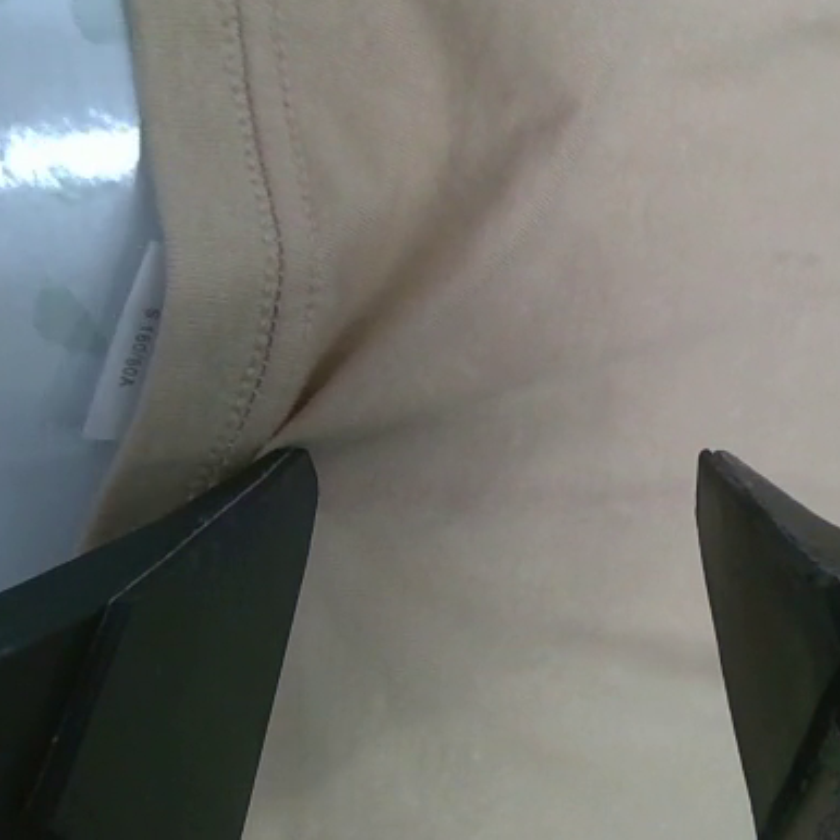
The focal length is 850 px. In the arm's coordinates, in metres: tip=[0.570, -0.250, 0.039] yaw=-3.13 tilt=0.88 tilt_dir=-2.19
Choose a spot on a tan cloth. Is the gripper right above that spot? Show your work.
Tan cloth: at (603, 138)
Spot straight below the gripper: (427, 428)
Error right in the picture ≈ 0.045 m
Error up in the picture ≈ 0.058 m
Picture right, in the arm's axes = (cos(yaw), sin(yaw)) = (cos(-3.13), sin(-3.13)) = (-1.000, -0.012)
Picture up, in the arm's axes = (-sin(yaw), cos(yaw)) = (0.012, -1.000)
Move = error right · picture right + error up · picture up = 0.045 · (-1.000, -0.012) + 0.058 · (0.012, -1.000) = (-0.044, -0.059) m
Target = tip + move = (0.570, -0.250) + (-0.044, -0.059) = (0.526, -0.309) m
Distance to move = √((-0.044)² + (-0.059)²) = 0.074 m
Lined up (within 0.02 m)? 0.074 ≥ 0.02, so no
